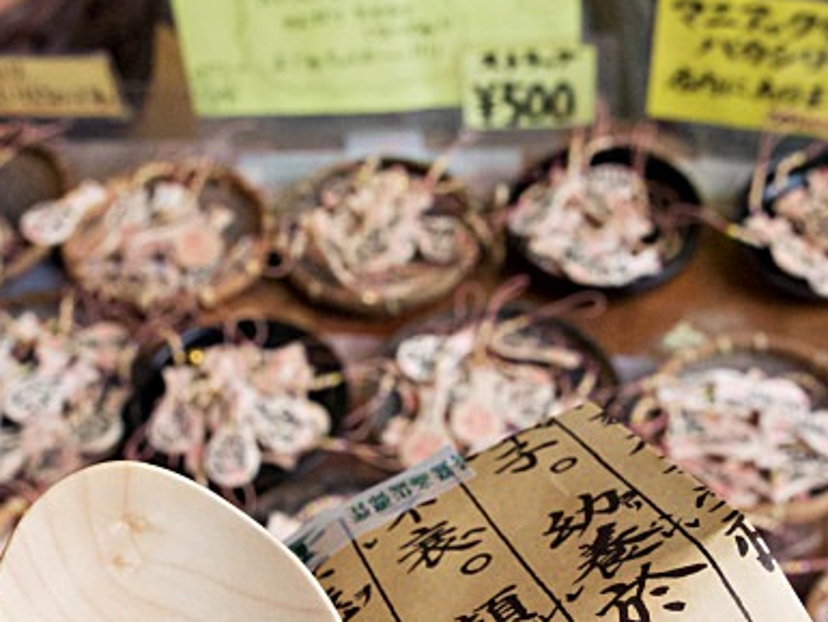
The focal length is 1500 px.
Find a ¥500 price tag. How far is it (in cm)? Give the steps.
Pixel: (527, 87)
Edge pixels: (461, 95), (592, 80)
Size in the image = √((592 - 461)² + (95 - 80)²) = 132 px
Actual size ≈ 8.9 cm
Distance = focal length · actual size / size in the image = 1500 · 8.9 / 132 = 101.1 cm
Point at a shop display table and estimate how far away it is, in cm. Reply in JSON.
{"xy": [721, 300], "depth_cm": 101.9}
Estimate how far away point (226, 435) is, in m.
0.917
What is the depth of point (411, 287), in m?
0.993
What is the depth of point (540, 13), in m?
0.969
